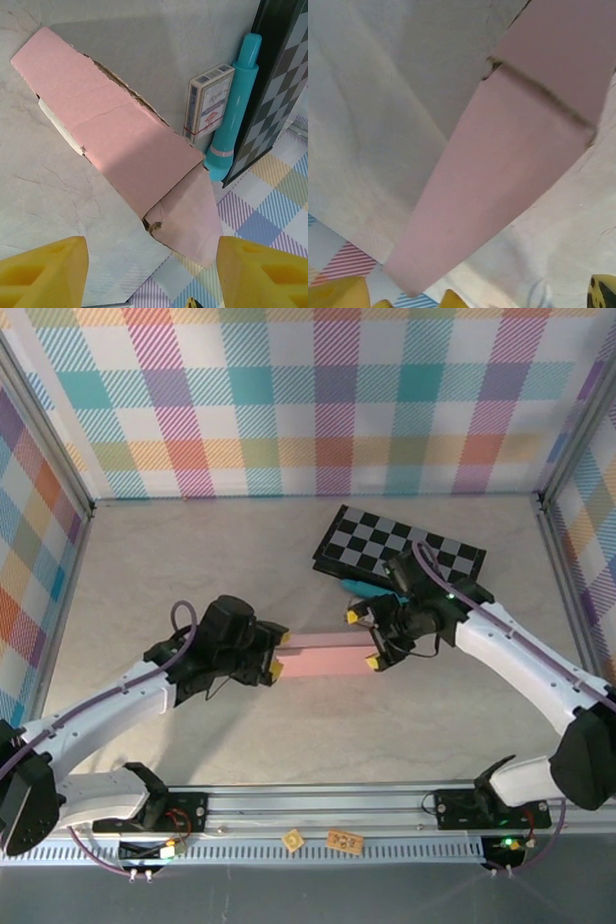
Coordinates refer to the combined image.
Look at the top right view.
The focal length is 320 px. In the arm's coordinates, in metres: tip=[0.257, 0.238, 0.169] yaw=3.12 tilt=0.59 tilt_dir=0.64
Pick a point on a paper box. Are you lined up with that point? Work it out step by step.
Paper box: pixel (516, 131)
Spot straight below the gripper: (510, 228)
Offset right in the picture ≈ -0.002 m
Offset up in the picture ≈ 0.041 m
Picture right, in the arm's axes = (cos(yaw), sin(yaw)) = (cos(3.12), sin(3.12)) = (-1.000, 0.022)
Picture up, in the arm's axes = (-sin(yaw), cos(yaw)) = (-0.022, -1.000)
Move = offset right × picture right + offset up × picture up = -0.002 × (-1.000, 0.022) + 0.041 × (-0.022, -1.000) = (0.001, -0.041) m
Goal = tip + move = (0.257, 0.238) + (0.001, -0.041) = (0.258, 0.197) m
Length of the move = √(0.001² + (-0.041)²) = 0.041 m
Lined up (within 0.02 m)? 0.041 ≥ 0.02, so no
